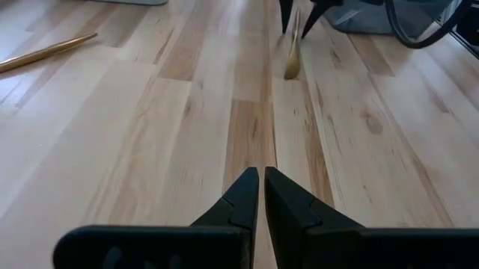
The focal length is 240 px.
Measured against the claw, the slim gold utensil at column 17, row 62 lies left.
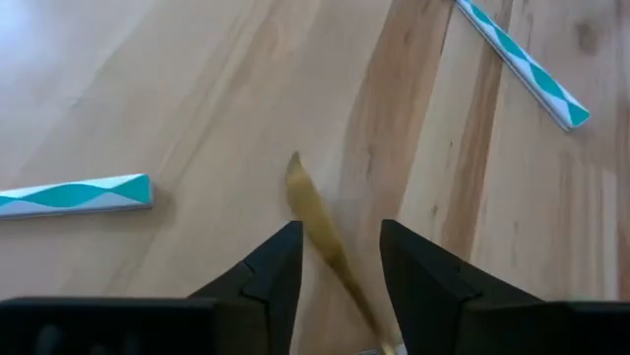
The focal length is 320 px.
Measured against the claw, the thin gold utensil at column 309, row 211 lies left.
